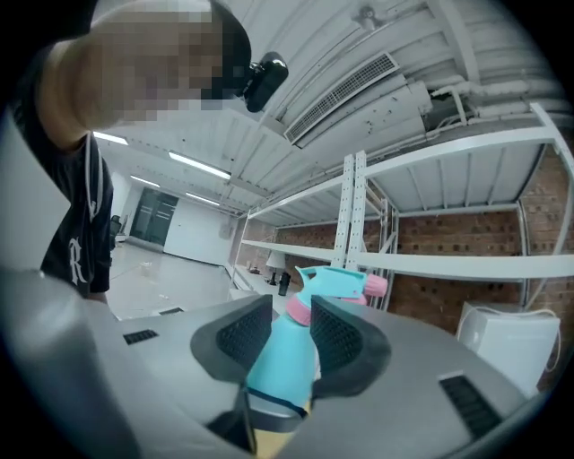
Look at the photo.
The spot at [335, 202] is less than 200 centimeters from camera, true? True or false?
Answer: true
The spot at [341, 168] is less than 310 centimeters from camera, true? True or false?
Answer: true
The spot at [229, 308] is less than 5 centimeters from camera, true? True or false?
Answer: false
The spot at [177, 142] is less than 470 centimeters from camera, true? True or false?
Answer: true
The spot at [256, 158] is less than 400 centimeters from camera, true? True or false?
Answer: true
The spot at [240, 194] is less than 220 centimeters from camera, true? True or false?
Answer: false
